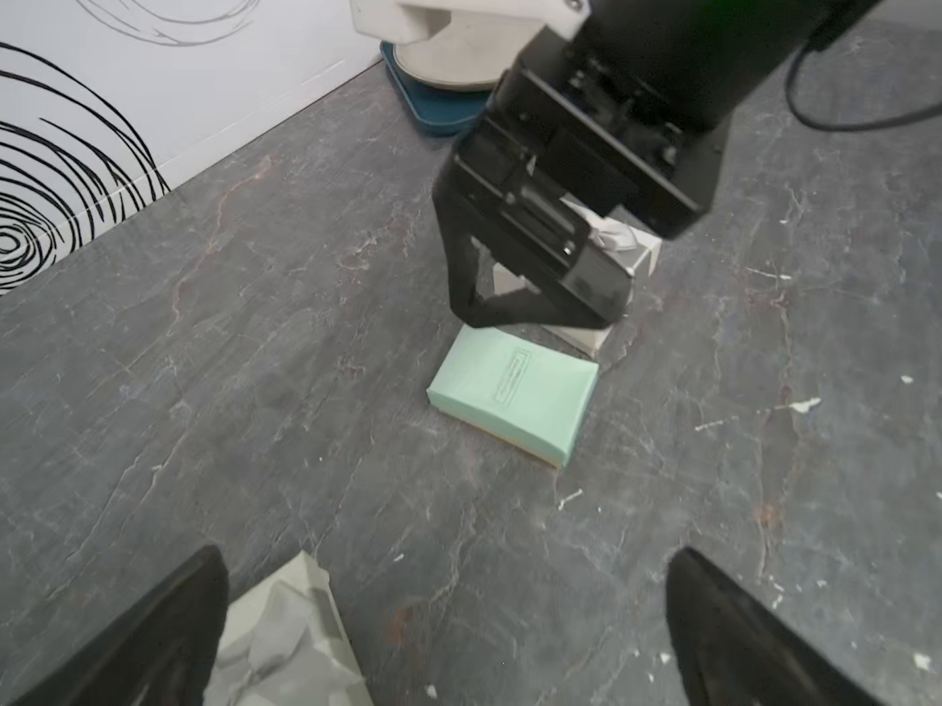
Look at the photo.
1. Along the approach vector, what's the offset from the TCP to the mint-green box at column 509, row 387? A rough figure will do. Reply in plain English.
Approx. 14 centimeters.
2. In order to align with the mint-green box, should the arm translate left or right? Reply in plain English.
Hmm, right.
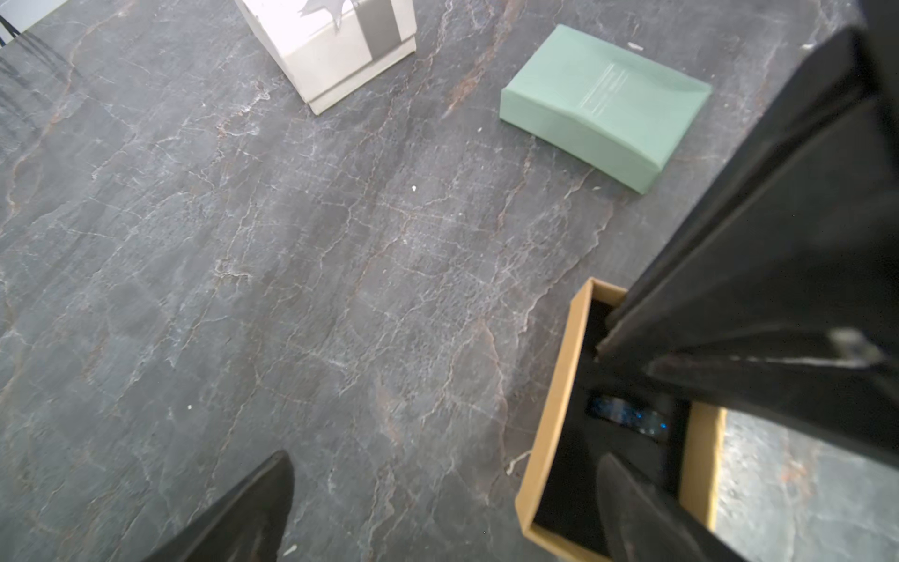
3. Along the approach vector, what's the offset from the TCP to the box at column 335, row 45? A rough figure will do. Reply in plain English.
Approx. 13 centimeters.
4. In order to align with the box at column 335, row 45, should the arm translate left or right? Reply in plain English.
Hmm, left.
